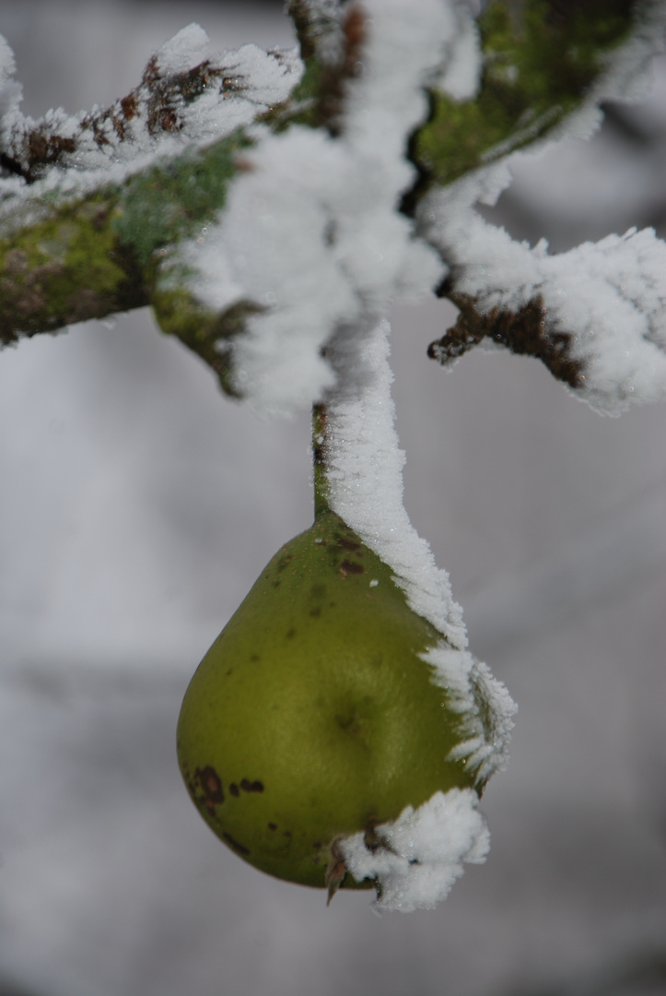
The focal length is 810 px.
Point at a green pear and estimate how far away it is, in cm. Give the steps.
Location: (316, 710)
Opposite edges: (283, 878), (352, 531)
Apparent size = √((352 - 283)² + (878 - 531)²) = 354 px
Physical size ≈ 5.9 cm
Depth = focal length · physical size / apparent size = 810 · 5.9 / 354 = 13.5 cm
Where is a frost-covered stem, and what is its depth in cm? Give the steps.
Location: (320, 460)
Opposite edges: (318, 518), (319, 403)
Apparent size = √((319 - 318)² + (518 - 403)²) = 115 px
Physical size ≈ 2.1 cm
Depth = focal length · physical size / apparent size = 810 · 2.1 / 115 = 14.8 cm
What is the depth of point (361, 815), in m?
0.131
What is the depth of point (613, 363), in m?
0.105
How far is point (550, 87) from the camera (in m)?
0.083
